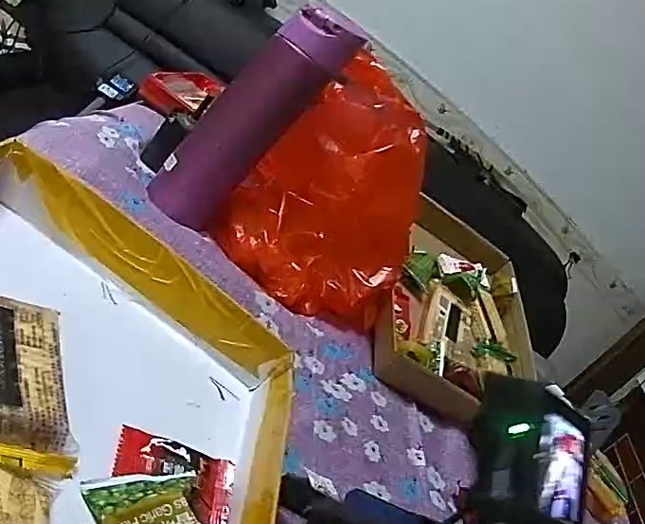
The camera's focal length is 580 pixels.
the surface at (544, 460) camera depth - 206 mm
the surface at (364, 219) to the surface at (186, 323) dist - 210 mm
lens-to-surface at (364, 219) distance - 514 mm
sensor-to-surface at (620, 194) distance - 1823 mm
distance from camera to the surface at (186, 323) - 361 mm
